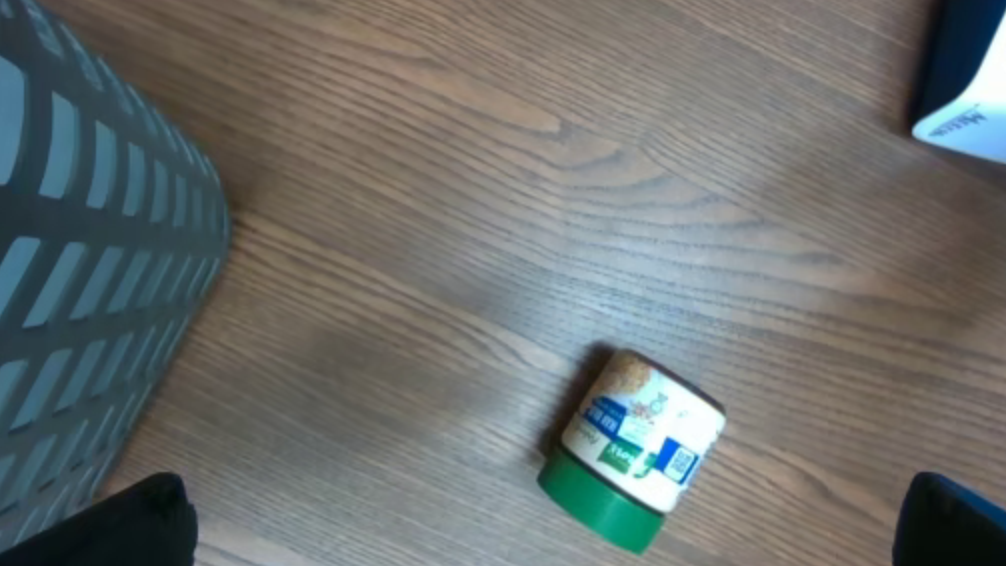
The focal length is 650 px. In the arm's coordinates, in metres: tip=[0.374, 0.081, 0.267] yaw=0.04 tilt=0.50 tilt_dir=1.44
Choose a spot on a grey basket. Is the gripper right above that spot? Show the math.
Grey basket: pixel (49, 219)
Going straight down, the gripper lands at: (462, 358)
Gap right in the picture ≈ -0.103 m
Gap up in the picture ≈ 0.049 m
Picture right, in the arm's axes = (cos(yaw), sin(yaw)) = (cos(0.04), sin(0.04)) = (0.999, 0.040)
Picture up, in the arm's axes = (-sin(yaw), cos(yaw)) = (-0.040, 0.999)
Move = gap right × picture right + gap up × picture up = -0.103 × (0.999, 0.040) + 0.049 × (-0.040, 0.999) = (-0.105, 0.045) m
Goal = tip + move = (0.374, 0.081) + (-0.105, 0.045) = (0.269, 0.126) m
Distance to move = √((-0.105)² + 0.045²) = 0.114 m
Lined up (within 0.02 m)? 0.114 ≥ 0.02, so no
